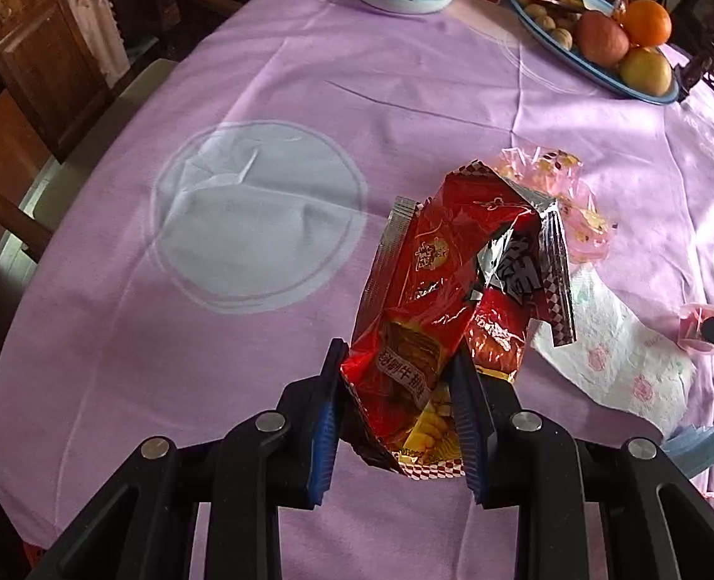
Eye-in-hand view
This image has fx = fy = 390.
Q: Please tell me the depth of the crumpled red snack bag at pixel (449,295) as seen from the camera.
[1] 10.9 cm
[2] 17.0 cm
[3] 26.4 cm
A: 1
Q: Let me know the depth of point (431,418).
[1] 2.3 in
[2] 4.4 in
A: 2
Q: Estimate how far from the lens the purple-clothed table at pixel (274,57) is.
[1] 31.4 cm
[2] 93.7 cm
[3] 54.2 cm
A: 1
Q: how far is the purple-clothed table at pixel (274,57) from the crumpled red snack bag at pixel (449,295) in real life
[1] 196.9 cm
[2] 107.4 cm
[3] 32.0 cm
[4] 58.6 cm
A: 3
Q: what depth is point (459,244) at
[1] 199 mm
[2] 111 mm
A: 2
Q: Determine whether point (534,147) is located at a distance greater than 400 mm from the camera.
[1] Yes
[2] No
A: 2
